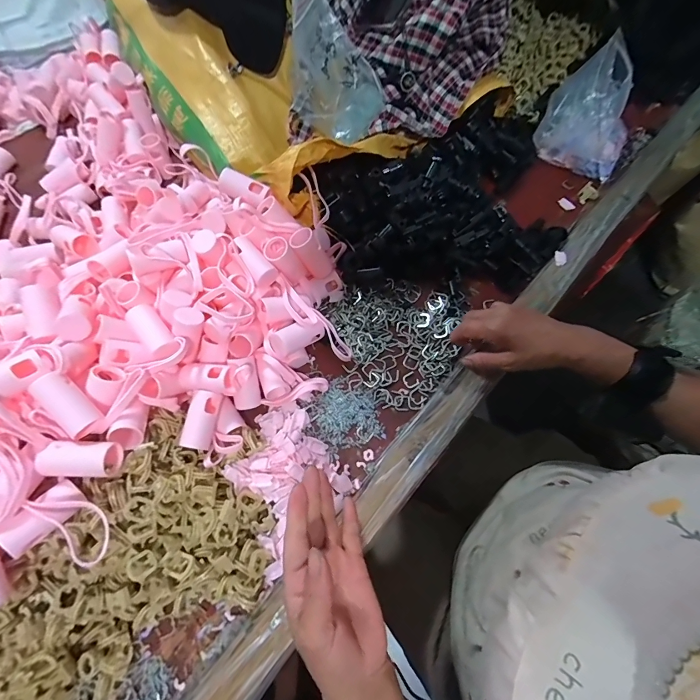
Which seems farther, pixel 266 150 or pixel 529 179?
pixel 529 179

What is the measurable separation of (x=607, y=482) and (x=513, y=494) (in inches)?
7.06

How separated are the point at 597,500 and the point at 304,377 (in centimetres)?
31.2

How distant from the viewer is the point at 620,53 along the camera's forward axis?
1.580 ft

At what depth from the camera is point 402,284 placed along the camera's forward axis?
20.21 inches

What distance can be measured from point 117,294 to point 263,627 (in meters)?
0.382

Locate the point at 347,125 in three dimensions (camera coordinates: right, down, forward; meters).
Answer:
(-0.004, -0.321, 0.514)

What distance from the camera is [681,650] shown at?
0.618ft

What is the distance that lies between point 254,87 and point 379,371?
0.429 meters

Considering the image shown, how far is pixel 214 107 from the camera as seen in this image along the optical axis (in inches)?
19.29

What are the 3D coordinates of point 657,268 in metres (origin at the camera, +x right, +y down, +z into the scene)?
(0.964, -0.254, 1.129)

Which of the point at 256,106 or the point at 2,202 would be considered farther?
the point at 2,202

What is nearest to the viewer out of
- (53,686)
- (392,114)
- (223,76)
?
(53,686)

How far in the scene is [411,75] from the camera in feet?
1.841

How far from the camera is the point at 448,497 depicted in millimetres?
519

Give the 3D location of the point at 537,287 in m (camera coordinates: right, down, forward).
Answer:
(0.250, -0.083, 0.479)

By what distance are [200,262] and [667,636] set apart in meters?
0.507

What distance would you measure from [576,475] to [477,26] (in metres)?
0.644

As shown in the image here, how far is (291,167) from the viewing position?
1.324 ft

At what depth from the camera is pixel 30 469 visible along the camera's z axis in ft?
1.050

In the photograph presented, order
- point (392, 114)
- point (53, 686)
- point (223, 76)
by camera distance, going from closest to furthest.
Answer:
point (53, 686) < point (223, 76) < point (392, 114)

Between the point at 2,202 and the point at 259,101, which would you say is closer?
the point at 259,101

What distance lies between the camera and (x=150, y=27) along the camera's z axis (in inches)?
20.30
